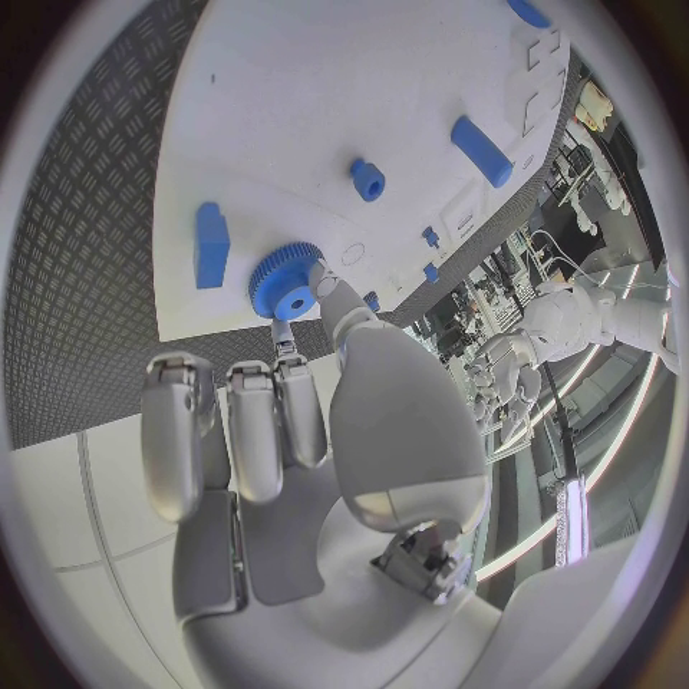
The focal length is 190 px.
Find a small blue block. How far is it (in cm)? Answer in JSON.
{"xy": [211, 243], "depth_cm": 6.0}
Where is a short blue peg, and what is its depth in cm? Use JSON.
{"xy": [368, 180], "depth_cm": 7.4}
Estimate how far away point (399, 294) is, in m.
0.34
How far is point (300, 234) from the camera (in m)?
0.11
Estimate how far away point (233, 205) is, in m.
0.07
